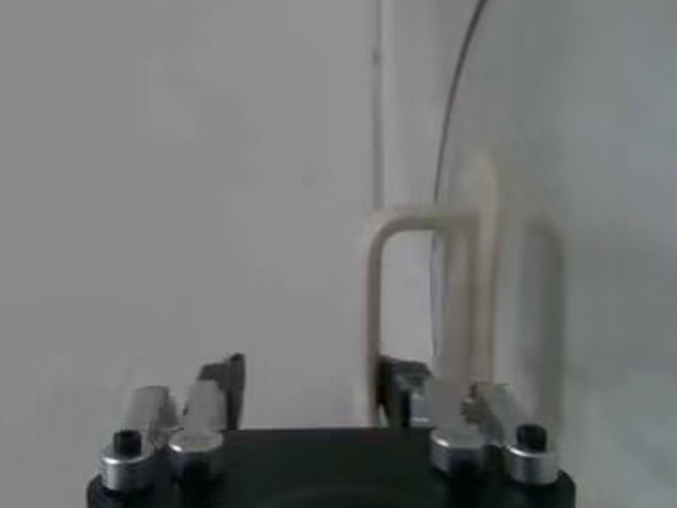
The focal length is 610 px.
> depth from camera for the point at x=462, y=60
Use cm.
32.3 centimeters.
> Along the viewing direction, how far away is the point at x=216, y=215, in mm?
The point at x=216, y=215 sits about 543 millimeters away.
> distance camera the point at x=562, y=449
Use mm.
It's roughly 237 millimeters from the lens.
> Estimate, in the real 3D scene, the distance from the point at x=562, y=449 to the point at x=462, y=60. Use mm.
Estimated: 195 millimeters.
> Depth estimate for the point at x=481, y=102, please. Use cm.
Roughly 29.8 centimeters.
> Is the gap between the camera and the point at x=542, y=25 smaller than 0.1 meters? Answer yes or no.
no
